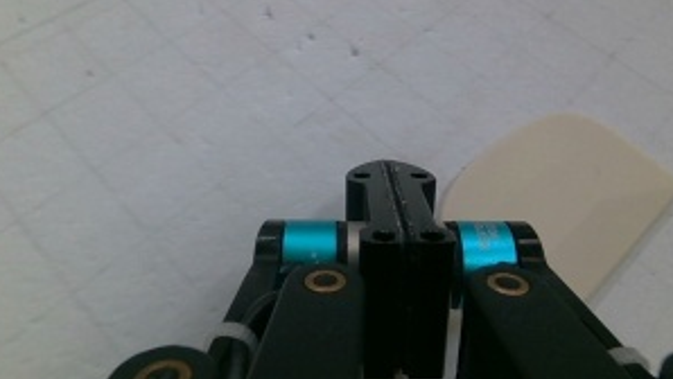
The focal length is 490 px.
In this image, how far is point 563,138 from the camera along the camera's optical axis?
5.37 inches

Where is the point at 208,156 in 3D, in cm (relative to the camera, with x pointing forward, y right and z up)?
(12.5, -3.2, 0.8)

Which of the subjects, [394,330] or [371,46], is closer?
[394,330]

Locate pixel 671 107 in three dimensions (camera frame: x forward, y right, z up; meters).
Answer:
(0.146, 0.101, 0.025)

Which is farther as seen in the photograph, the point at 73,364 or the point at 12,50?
the point at 12,50

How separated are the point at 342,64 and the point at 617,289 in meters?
0.093

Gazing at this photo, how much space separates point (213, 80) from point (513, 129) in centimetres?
8.5

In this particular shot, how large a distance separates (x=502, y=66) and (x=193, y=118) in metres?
0.093

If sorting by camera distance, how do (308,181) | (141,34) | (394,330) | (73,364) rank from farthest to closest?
1. (141,34)
2. (308,181)
3. (73,364)
4. (394,330)

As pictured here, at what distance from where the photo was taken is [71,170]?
121mm

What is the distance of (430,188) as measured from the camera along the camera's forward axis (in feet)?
0.310

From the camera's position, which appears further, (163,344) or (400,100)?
(400,100)

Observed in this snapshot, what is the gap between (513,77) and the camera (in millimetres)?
146

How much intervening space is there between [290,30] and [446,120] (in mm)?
55

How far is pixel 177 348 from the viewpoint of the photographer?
0.061 meters

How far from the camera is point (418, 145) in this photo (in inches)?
5.19

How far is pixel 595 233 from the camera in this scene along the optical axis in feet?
0.402

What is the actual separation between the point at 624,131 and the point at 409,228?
0.315 feet

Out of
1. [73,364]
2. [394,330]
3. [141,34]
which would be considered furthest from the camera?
[141,34]

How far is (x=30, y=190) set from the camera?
117mm

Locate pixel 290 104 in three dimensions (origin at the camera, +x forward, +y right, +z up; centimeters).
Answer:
(13.6, -1.3, 2.3)

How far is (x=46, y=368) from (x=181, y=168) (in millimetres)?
52

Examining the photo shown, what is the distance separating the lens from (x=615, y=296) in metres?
0.114
